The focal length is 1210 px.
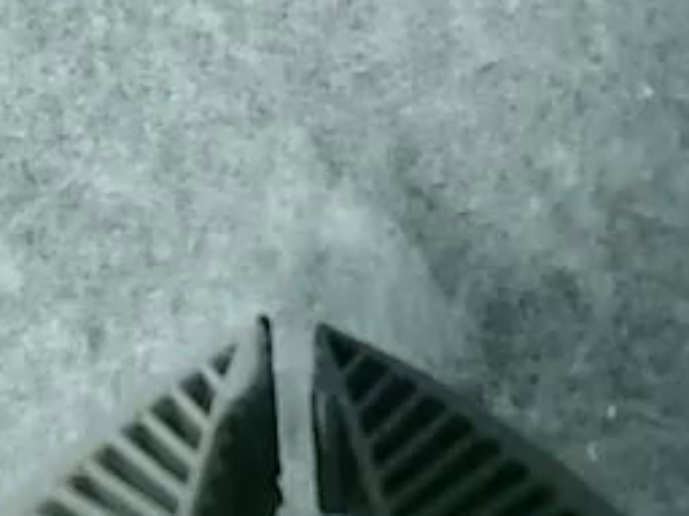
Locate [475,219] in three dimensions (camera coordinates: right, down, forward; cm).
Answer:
(1.7, -0.5, 15.7)

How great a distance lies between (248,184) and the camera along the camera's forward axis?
0.165 m

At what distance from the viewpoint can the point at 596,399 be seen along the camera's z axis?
0.146 m

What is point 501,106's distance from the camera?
15.9 centimetres

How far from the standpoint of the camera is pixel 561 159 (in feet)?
0.512

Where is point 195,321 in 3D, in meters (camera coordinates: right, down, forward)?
(-0.020, 0.008, 0.161)

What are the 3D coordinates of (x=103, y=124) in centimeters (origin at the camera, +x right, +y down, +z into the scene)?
(-3.3, -1.9, 16.9)

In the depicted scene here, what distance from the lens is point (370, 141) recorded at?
163 mm

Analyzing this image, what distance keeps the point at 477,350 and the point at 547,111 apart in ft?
0.108

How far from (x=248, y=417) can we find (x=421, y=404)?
1.7cm

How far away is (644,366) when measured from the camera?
0.146 meters

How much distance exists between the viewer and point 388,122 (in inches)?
6.40

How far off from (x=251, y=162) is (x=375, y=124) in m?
0.018

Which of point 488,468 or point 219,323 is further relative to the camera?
point 219,323

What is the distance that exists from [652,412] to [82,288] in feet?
0.254

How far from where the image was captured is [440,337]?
153 millimetres

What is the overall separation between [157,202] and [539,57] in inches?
2.18

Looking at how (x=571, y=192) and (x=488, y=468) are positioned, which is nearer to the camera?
(x=488, y=468)

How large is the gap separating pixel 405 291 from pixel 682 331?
35 millimetres

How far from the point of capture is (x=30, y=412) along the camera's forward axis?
16.0 centimetres
